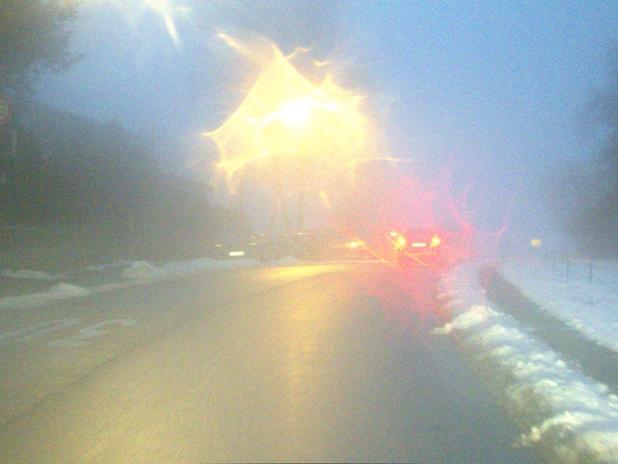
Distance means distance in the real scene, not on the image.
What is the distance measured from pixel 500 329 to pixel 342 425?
5273 millimetres

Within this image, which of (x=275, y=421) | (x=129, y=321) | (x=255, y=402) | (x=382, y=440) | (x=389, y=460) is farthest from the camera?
(x=129, y=321)

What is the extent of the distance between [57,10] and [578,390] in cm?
2801

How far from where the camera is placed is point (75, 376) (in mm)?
12012

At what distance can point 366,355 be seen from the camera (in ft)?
44.9

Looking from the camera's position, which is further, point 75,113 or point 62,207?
point 62,207

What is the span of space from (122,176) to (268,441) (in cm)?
3853

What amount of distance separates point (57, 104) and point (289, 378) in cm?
1541

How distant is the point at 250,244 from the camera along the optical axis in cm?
5029

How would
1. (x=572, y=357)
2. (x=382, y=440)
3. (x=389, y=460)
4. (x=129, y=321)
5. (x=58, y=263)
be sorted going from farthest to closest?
(x=58, y=263)
(x=129, y=321)
(x=572, y=357)
(x=382, y=440)
(x=389, y=460)

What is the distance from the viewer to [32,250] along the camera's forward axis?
105 ft

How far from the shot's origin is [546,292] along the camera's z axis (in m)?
21.6

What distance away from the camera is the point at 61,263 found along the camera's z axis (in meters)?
32.8

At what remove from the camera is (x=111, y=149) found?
153ft

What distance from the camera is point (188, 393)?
11.0 metres

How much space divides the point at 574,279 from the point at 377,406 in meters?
14.7

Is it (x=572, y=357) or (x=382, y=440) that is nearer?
(x=382, y=440)

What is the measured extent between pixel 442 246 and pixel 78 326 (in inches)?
1275

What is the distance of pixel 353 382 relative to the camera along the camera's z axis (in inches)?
460

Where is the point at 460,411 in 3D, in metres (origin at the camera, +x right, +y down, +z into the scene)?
(1.16, 1.36, 10.10)

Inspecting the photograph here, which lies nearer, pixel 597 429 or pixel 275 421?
pixel 597 429

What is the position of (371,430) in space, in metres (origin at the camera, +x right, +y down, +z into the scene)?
(0.43, 1.35, 9.08)

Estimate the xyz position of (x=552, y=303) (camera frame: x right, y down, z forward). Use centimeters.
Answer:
(365, 107, 1988)
